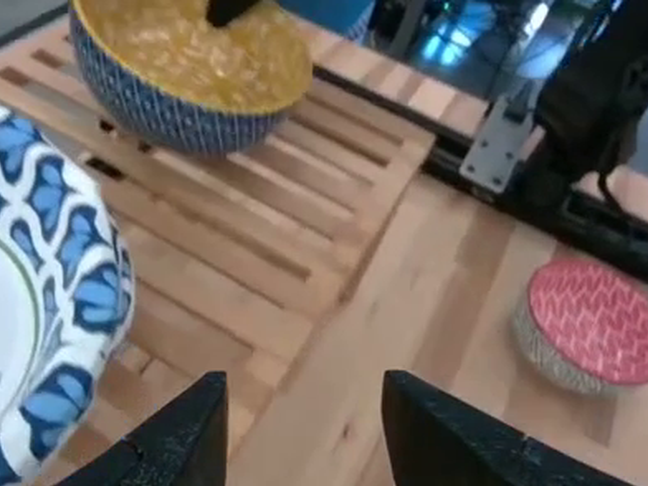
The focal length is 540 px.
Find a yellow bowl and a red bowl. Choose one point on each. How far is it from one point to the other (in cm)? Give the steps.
Yellow bowl: pixel (187, 66), depth ≈ 31.5 cm
Red bowl: pixel (597, 324), depth ≈ 47.3 cm
Difference across the image ≈ 37.9 cm
Depth difference = 47.3 - 31.5 = 15.8 cm
Total distance = sqrt(difference across the image^2 + depth difference^2) = sqrt(37.9^2 + 15.8^2) = 41.1 cm
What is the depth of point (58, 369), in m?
0.16
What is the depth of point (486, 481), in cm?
6.7
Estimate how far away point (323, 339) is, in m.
0.47
